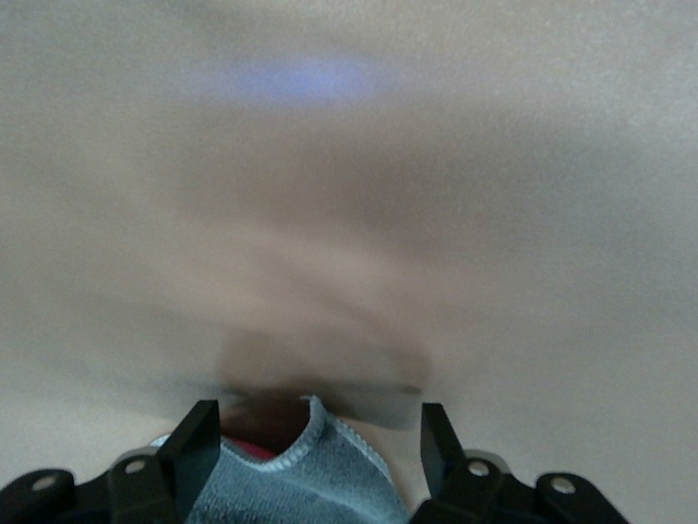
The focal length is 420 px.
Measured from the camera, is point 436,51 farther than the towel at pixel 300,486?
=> Nope.
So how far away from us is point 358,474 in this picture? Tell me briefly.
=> Depth: 157 millimetres.
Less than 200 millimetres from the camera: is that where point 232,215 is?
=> Yep.
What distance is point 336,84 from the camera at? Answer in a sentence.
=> That's 109 millimetres.
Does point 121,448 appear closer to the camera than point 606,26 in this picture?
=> Nope.
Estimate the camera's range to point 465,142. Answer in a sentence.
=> It's about 115 millimetres away.
